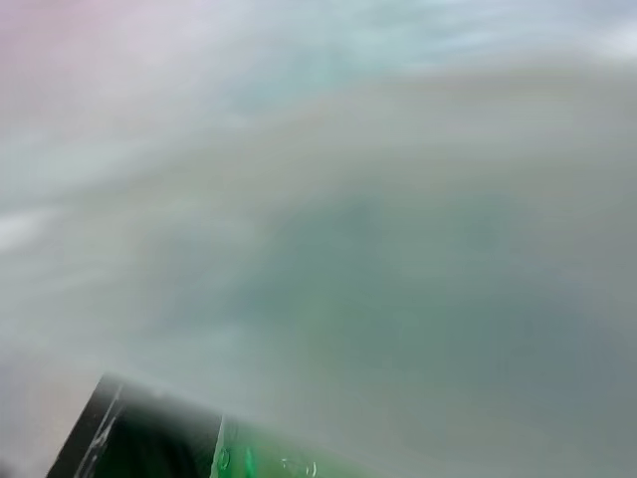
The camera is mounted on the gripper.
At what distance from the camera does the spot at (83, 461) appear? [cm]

Roughly 6.7 centimetres from the viewpoint.

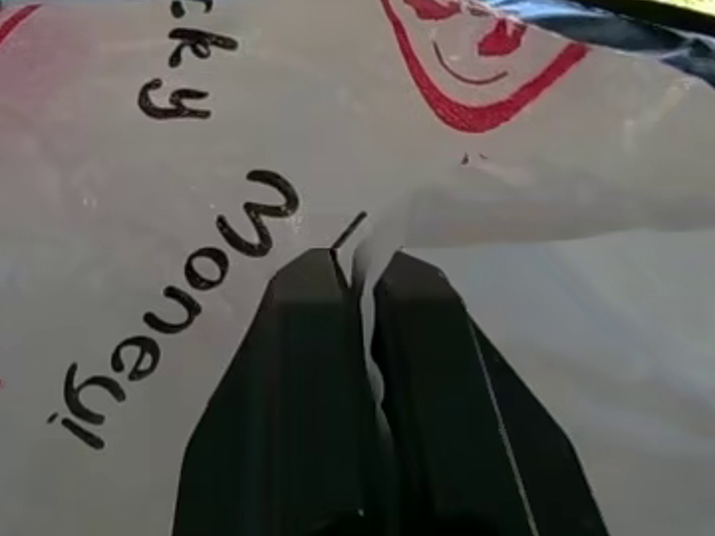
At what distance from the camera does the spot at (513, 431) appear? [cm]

Roughly 6.9 centimetres from the viewpoint.

